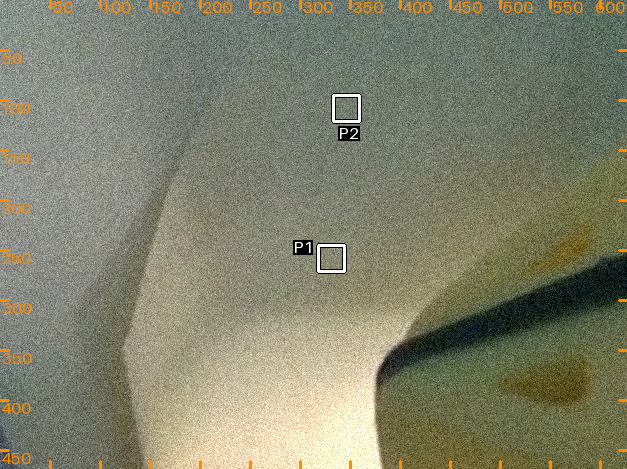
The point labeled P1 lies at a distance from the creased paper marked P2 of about 15mm.
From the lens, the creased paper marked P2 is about 96mm away.
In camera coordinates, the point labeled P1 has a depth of 97mm.
